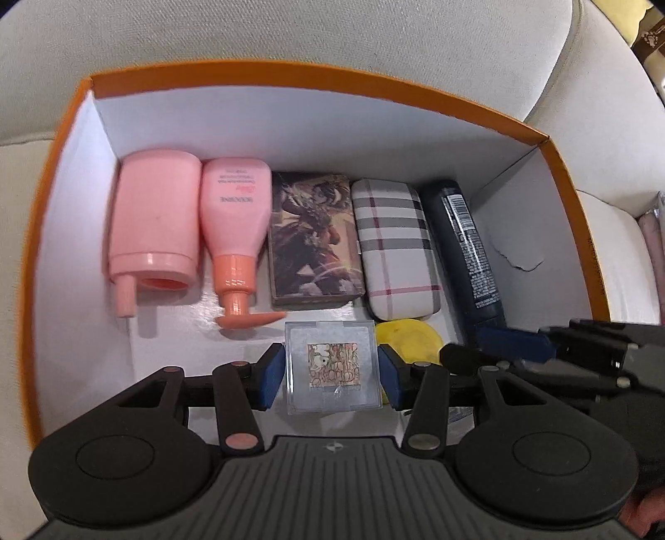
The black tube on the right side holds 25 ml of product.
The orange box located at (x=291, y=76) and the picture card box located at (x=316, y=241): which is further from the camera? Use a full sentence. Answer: In terms of distance to the camera, between the orange box located at (x=291, y=76) and the picture card box located at (x=316, y=241) the larger belongs to the picture card box.
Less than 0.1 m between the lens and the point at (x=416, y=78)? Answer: No.
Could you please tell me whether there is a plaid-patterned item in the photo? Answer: Yes, there is.
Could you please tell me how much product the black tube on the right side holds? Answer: The black tube holds 25 ml of product.
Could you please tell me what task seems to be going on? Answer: Gripping a small clear case
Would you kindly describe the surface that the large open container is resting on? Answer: It appears to be resting on a light-coloured upholstered sofa.
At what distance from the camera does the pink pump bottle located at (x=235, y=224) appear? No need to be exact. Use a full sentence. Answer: Relative to the camera, the pink pump bottle located at (x=235, y=224) sits at a depth of 0.16 m.
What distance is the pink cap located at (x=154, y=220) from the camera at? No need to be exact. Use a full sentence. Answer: The pink cap located at (x=154, y=220) lies at roughly 0.13 m from the camera.
